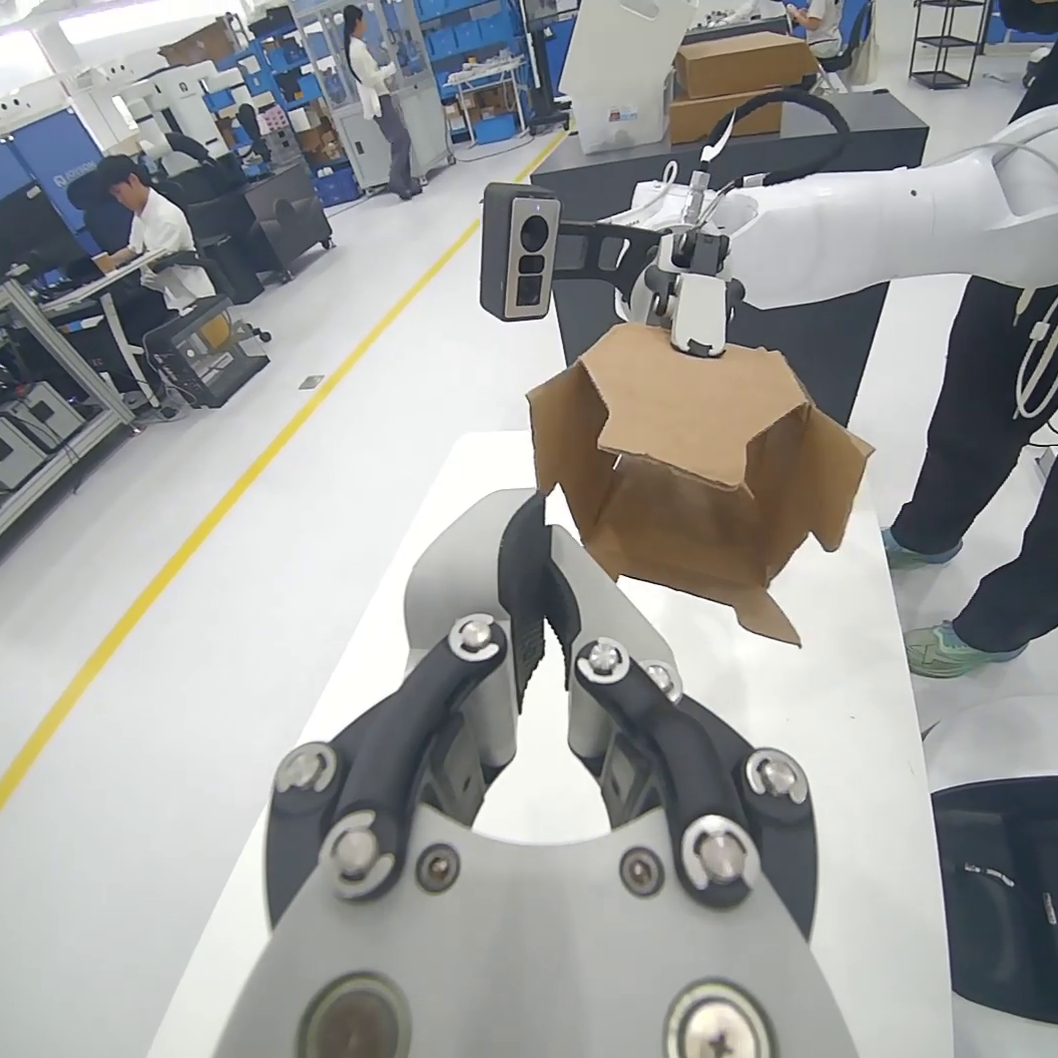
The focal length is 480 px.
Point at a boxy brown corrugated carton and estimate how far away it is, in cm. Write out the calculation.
Position in the image: (660, 420)
Opposite edges: (528, 397), (845, 524)
Span in pixels = √((845 - 528)² + (524 - 397)²) = 341 px
Real span ≈ 10.7 cm
Depth = focal length × real span / span in pixels = 480 × 10.7 / 341 = 15.1 cm
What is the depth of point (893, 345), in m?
1.800
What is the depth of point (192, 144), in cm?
318.8
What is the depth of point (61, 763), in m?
1.331
